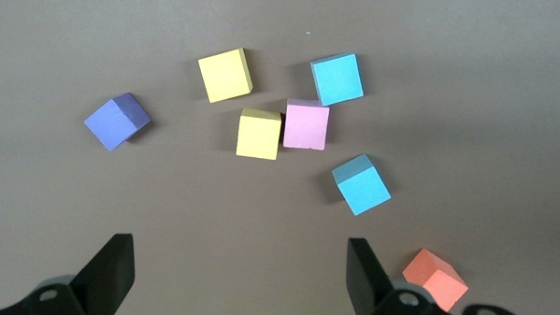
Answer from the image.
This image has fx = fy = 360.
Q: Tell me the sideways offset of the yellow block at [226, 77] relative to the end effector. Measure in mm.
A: 43 millimetres left
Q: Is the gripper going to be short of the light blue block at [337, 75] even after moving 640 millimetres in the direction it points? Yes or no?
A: No
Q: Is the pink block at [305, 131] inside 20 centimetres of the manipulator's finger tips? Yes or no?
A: No
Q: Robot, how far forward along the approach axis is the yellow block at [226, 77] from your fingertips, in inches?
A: Around 14.1 inches
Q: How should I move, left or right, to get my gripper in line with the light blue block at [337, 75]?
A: Right
